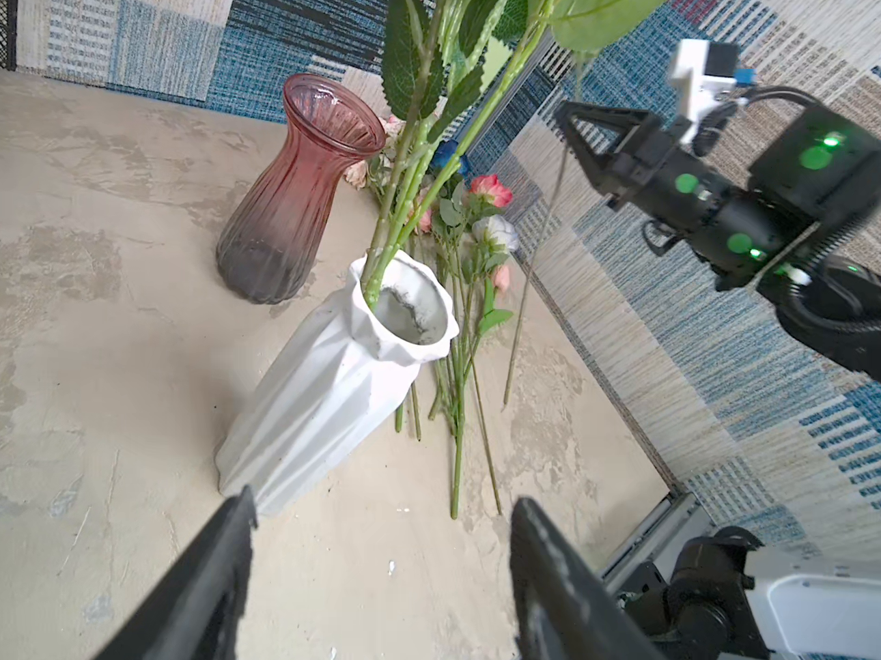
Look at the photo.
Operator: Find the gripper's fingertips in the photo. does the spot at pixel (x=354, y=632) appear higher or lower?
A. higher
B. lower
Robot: B
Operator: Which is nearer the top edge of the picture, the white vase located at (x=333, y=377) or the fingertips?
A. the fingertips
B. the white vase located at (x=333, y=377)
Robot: B
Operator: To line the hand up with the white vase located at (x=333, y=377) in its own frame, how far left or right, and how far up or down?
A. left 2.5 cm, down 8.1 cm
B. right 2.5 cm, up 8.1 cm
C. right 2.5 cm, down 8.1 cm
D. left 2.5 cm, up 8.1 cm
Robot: A
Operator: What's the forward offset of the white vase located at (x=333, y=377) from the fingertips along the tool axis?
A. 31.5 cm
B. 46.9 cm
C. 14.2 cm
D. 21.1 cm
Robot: C
